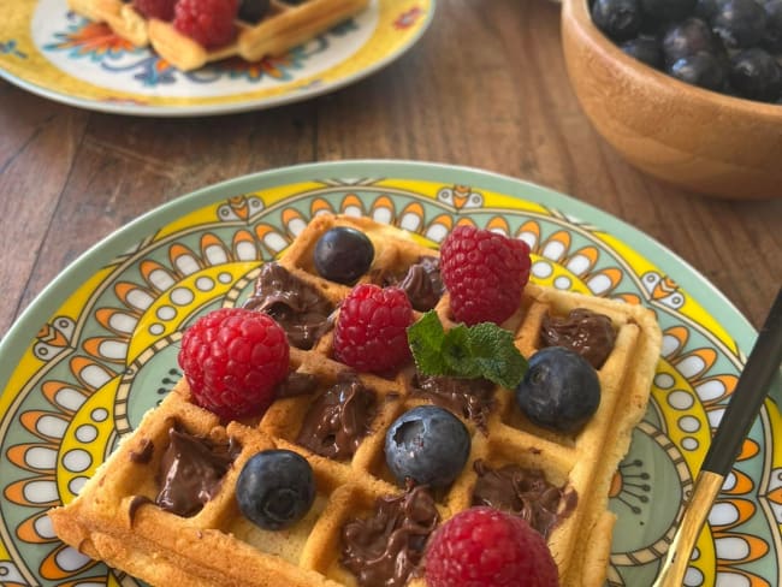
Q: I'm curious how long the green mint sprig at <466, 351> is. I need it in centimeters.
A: In real life, the green mint sprig at <466, 351> is about 2.4 cm long.
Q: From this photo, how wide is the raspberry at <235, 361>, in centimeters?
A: A gripper closing on the raspberry at <235, 361> needs an opening of about 2.1 cm.
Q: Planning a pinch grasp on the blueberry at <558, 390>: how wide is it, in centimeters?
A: The blueberry at <558, 390> is approximately 1.7 cm in width.
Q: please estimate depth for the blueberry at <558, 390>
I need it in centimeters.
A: Along the camera's viewing axis, the blueberry at <558, 390> is 24.7 cm out.
